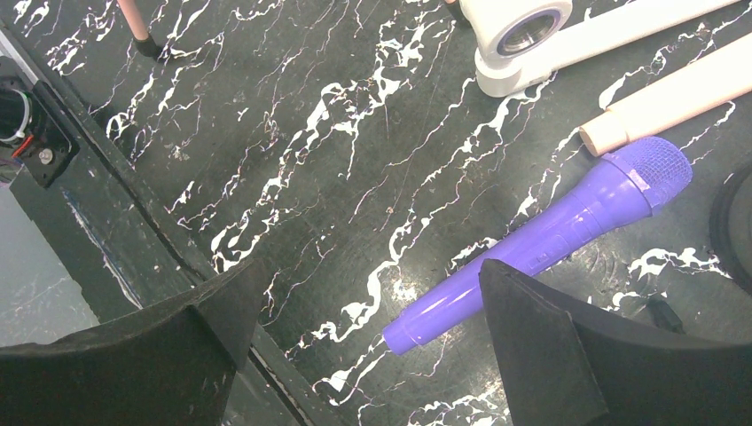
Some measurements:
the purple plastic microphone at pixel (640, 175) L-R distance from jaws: 16.4 centimeters to the right.
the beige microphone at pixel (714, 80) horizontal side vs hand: Right.
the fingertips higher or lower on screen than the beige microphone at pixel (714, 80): Lower.
